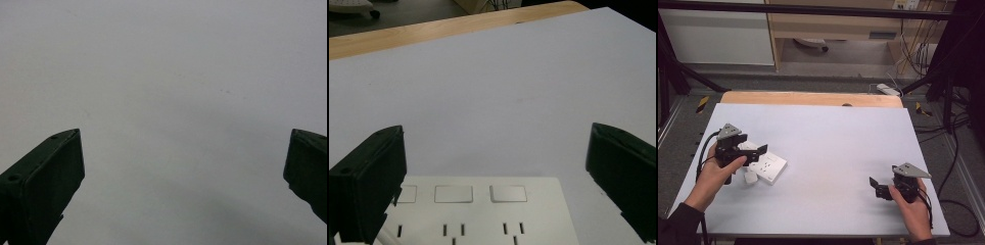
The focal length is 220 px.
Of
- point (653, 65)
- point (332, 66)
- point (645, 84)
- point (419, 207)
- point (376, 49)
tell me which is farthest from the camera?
point (653, 65)

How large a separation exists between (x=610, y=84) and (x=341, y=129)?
37.3 centimetres

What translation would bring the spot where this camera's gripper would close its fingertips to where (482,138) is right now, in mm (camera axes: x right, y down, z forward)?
(-11, 10, 131)

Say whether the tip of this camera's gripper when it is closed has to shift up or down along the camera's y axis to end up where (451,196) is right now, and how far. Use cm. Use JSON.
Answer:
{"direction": "down", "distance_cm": 5.0}

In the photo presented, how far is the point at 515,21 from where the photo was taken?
19.09 inches

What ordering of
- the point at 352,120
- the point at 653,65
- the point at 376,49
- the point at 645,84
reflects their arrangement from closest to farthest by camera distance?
the point at 352,120, the point at 376,49, the point at 645,84, the point at 653,65

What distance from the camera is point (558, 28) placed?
18.15 inches

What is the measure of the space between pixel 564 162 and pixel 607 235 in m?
0.074

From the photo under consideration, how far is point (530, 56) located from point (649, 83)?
196 millimetres

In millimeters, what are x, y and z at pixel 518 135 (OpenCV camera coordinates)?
(29, 15, 257)

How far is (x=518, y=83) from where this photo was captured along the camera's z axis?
32.0cm

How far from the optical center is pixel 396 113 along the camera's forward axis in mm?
244

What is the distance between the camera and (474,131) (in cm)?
25.0

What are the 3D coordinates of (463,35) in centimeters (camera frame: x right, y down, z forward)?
(-5.1, -14.9, 38.0)

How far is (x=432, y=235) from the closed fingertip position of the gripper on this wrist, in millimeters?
91

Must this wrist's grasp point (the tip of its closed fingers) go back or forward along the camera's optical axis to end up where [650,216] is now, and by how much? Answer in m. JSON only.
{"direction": "back", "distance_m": 0.043}

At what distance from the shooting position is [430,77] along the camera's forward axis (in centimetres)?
29.5

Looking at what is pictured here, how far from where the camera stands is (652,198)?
0.070m

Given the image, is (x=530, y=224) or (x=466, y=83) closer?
(x=530, y=224)

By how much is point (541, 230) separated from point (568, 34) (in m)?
0.396

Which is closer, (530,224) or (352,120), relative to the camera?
(530,224)

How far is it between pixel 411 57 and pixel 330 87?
11.3 cm

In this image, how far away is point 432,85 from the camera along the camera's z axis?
286 millimetres

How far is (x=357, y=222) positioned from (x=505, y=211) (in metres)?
0.129

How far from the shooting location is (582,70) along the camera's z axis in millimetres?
372

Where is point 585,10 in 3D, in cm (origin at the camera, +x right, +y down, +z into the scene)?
(22.5, -27.1, 55.6)

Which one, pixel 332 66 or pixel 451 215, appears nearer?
pixel 451 215
